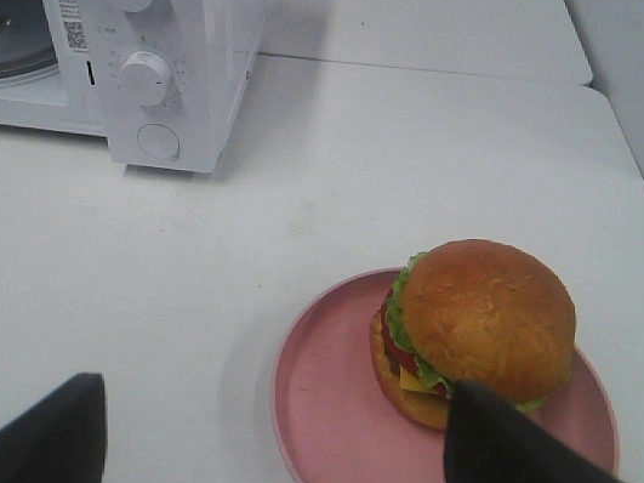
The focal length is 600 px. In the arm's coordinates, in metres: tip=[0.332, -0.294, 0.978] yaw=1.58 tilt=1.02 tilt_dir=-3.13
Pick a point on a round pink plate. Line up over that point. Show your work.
Round pink plate: at (331, 442)
Going straight down, the gripper lands: below the picture
Gap right in the picture ≈ 0.034 m
Gap up in the picture ≈ 0.090 m
Picture right, in the arm's axes = (cos(yaw), sin(yaw)) = (cos(1.58), sin(1.58)) = (-0.009, 1.000)
Picture up, in the arm's axes = (-sin(yaw), cos(yaw)) = (-1.000, -0.009)
Move = gap right · picture right + gap up · picture up = 0.034 · (-0.009, 1.000) + 0.090 · (-1.000, -0.009) = (-0.090, 0.033) m
New position = tip + move = (0.332, -0.294) + (-0.090, 0.033) = (0.242, -0.261) m
Length of the move = √((-0.090)² + 0.033²) = 0.096 m
Lined up before the move (within 0.02 m)? 0.096 ≥ 0.02, so no
